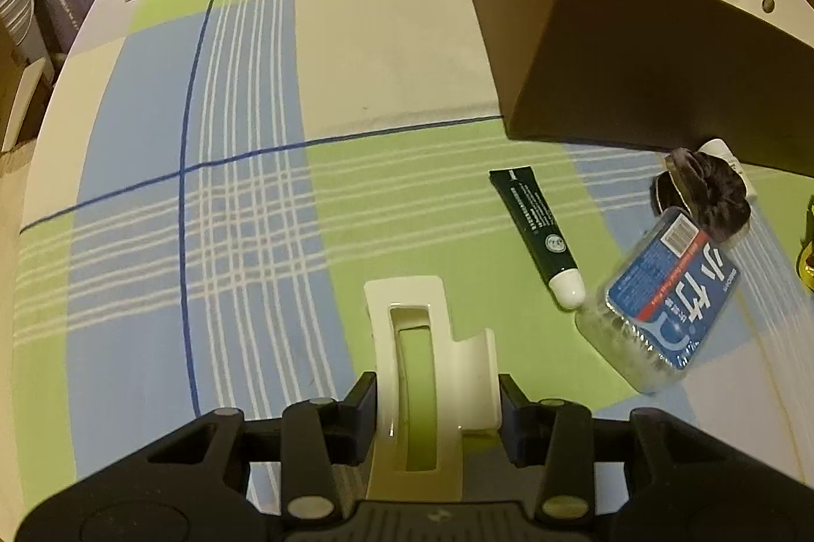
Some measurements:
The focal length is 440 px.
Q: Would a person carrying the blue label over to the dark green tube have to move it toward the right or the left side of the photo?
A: left
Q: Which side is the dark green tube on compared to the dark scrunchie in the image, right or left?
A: left
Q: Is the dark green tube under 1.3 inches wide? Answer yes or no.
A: yes
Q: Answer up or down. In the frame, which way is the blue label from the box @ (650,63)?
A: down
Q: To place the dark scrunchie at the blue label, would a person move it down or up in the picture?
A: down
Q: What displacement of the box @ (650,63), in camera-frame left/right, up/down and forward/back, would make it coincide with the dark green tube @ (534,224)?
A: 2.4 inches to the left; 3.3 inches down; 0.8 inches forward
